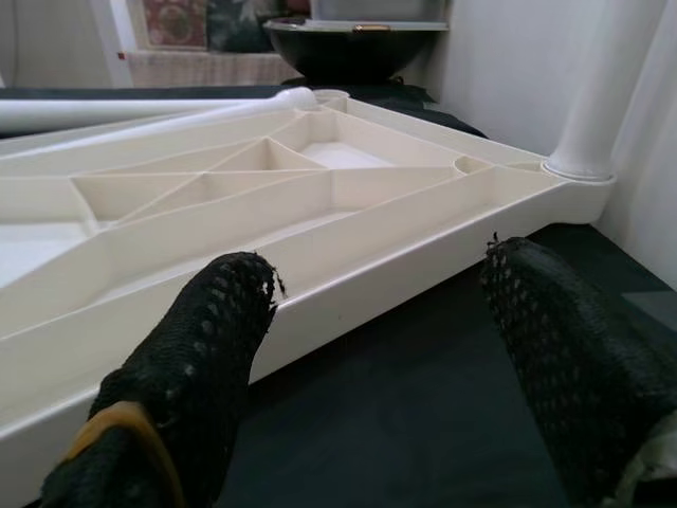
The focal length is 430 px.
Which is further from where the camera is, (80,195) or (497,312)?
(80,195)

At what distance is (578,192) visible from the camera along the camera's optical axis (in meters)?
0.291

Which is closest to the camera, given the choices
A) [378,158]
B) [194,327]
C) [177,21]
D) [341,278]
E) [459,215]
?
[194,327]

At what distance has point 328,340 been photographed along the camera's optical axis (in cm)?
19.4

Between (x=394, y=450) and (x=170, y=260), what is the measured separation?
0.157 metres

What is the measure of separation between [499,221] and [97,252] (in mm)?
219

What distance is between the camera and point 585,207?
29.6 cm

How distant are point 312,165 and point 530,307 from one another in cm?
25.6

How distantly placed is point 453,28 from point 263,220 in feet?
1.773

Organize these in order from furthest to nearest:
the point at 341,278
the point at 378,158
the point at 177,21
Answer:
the point at 177,21
the point at 378,158
the point at 341,278

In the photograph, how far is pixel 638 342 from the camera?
0.198ft

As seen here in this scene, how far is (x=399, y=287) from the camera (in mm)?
210

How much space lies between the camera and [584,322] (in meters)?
0.065

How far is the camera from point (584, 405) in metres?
0.063

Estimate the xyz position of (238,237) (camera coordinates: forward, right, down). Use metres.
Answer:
(0.257, -0.060, -0.007)

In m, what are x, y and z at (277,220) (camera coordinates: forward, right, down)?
(0.275, -0.039, -0.019)

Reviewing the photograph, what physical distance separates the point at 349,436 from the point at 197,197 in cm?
18.5

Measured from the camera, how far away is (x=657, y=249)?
0.256 metres

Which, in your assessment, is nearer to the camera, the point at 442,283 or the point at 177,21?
the point at 442,283

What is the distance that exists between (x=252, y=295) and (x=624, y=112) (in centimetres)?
28.7

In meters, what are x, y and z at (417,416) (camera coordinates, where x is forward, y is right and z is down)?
(0.164, 0.031, 0.064)

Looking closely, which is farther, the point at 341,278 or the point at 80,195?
the point at 80,195

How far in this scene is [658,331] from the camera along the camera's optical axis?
205 mm
